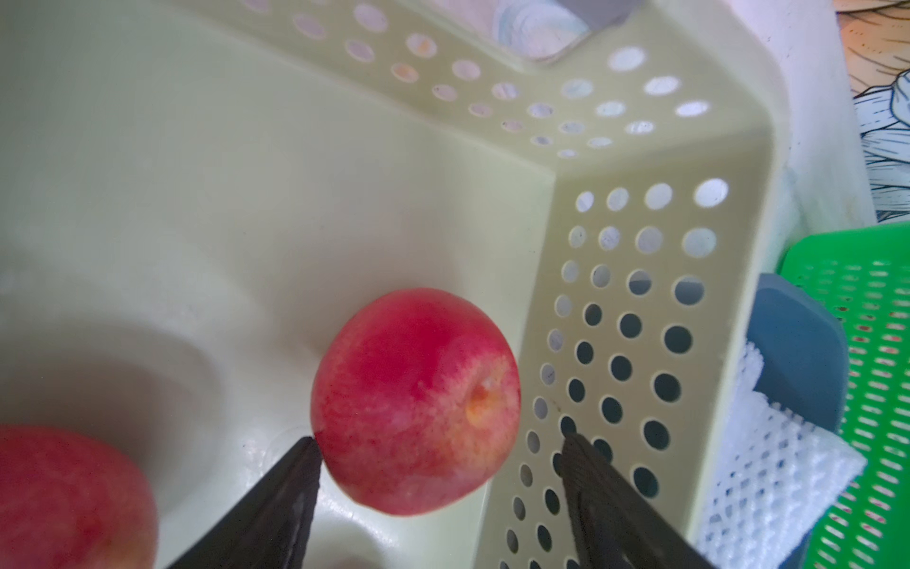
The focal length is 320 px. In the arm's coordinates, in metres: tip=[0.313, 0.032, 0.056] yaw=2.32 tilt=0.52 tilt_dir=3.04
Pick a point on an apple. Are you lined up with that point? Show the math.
Apple: pixel (416, 401)
Going straight down, the gripper lands at: (445, 455)
Offset right in the picture ~ -0.011 m
Offset up in the picture ~ 0.022 m
Picture right, in the arm's axes = (cos(yaw), sin(yaw)) = (cos(2.32), sin(2.32)) = (-0.681, 0.732)
Picture up, in the arm's axes = (-sin(yaw), cos(yaw)) = (-0.732, -0.681)
Move = offset right * picture right + offset up * picture up = -0.011 * (-0.681, 0.732) + 0.022 * (-0.732, -0.681) = (-0.009, -0.023) m
New position = tip + move = (0.313, 0.032) + (-0.009, -0.023) = (0.304, 0.009) m
Distance to move = sqrt((-0.009)**2 + (-0.023)**2) = 0.025 m
Lined up (within 0.02 m)? 0.025 >= 0.02, so no
